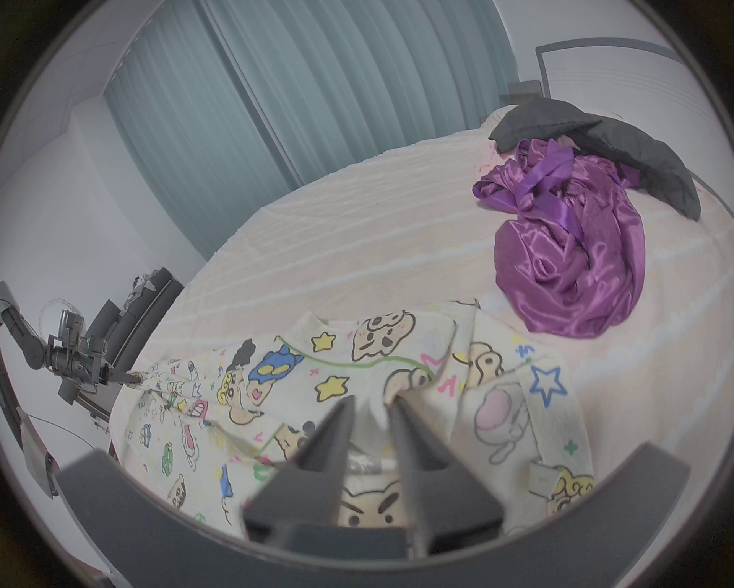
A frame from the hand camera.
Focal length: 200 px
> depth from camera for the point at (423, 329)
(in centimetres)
11.7 centimetres
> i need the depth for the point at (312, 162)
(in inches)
47.7 inches
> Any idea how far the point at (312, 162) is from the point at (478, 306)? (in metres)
1.492 metres
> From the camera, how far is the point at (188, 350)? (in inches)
11.2 inches
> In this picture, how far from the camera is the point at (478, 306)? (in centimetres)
14.3 centimetres
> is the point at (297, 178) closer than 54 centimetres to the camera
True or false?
false
